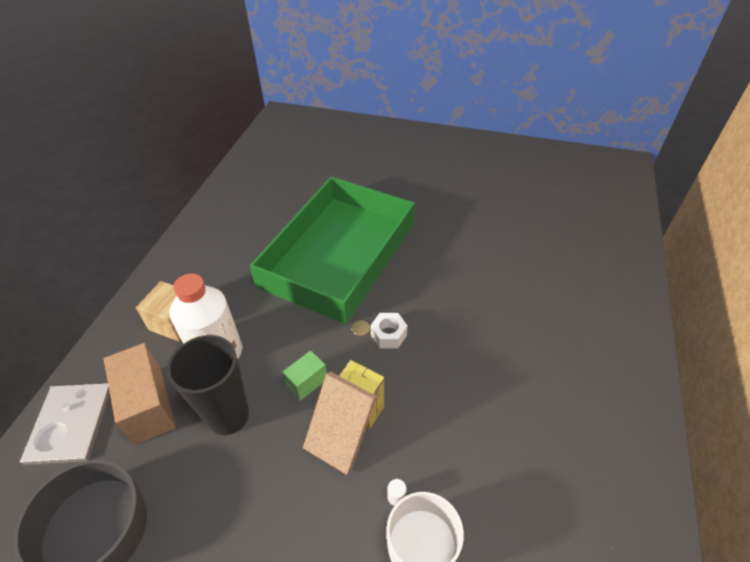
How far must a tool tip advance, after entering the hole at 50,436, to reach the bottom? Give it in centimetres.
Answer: About 0.6 cm.
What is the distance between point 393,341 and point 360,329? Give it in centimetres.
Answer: About 5.0 cm.
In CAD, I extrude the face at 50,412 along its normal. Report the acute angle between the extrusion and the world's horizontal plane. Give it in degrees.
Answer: About 90°.
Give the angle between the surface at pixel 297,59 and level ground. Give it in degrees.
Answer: About 90°.
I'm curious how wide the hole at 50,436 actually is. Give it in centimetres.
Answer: About 3.3 cm.
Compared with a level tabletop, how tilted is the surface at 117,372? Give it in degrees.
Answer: About 0°.
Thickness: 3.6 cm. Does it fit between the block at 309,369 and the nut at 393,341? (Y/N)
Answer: Y.
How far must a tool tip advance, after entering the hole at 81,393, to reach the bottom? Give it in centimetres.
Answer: About 0.5 cm.
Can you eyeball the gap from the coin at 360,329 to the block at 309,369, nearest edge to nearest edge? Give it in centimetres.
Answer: About 6.6 cm.
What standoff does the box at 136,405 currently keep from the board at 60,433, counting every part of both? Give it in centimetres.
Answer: About 1.2 cm.
